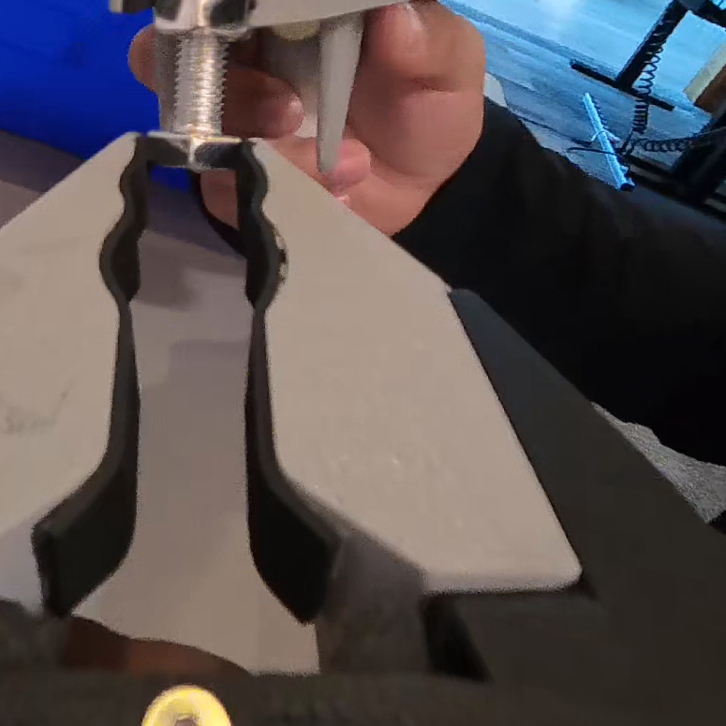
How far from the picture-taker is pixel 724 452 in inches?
18.35

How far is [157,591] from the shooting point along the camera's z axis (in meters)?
0.24

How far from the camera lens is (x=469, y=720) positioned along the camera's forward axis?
60 mm

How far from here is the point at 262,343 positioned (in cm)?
8.8

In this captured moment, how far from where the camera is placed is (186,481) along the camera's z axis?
0.878 ft

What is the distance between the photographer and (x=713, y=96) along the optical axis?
13.821 feet

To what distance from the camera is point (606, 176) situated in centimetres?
304.2

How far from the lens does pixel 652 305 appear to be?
1.326ft
